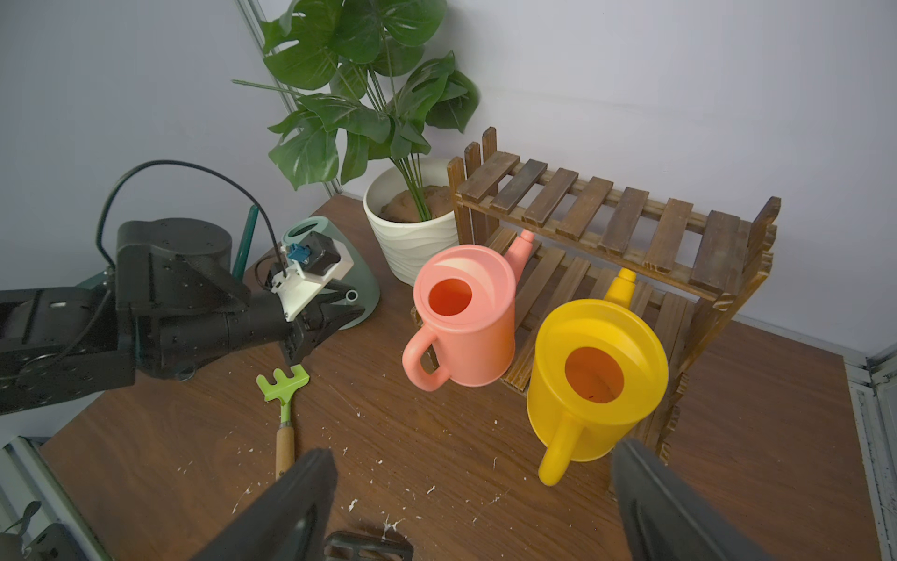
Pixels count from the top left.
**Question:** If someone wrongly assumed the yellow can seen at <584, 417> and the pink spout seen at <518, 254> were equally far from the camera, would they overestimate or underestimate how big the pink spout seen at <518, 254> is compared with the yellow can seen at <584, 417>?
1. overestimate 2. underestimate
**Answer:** 2

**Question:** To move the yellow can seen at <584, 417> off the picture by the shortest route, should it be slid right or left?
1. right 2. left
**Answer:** 1

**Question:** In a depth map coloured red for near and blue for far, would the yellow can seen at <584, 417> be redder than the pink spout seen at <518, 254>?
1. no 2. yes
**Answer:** 2

